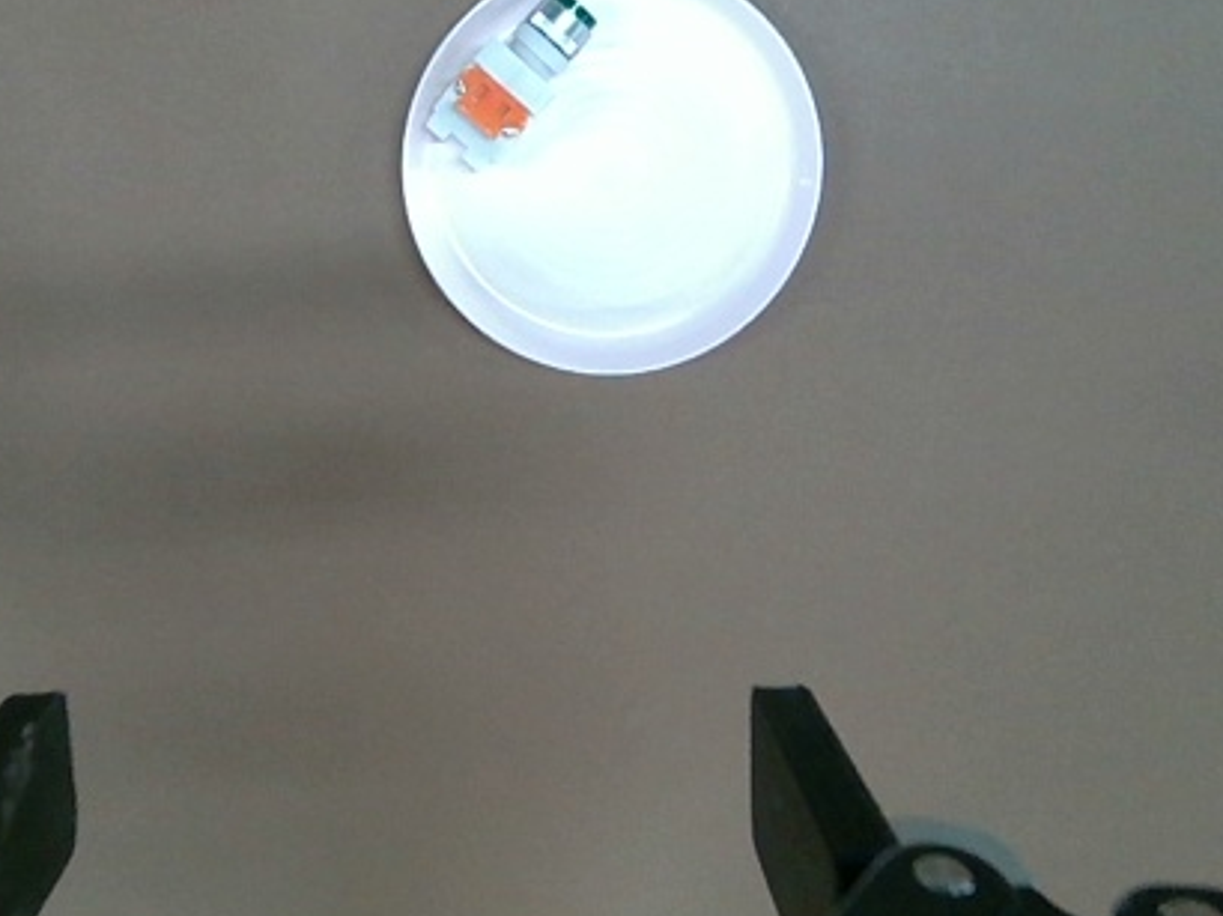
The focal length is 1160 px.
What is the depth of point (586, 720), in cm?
56.3
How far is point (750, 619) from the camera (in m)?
0.55
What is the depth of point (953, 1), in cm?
50.9
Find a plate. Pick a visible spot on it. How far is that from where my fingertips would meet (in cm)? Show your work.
Where the fingertips would meet: pixel (411, 711), depth ~ 16.4 cm
Plate: pixel (648, 213), depth ~ 52.5 cm
Ahead = object depth - fingertip depth = 52.5 - 16.4 = 36.1 cm
Right of the fingertips ~ 8.4 cm
Down from the fingertips ~ -9.5 cm
Straight-line distance = sqrt(ahead**2 + right**2 + down**2) = sqrt(36.1**2 + 8.4**2 + (-9.5)**2) = 38.3 cm
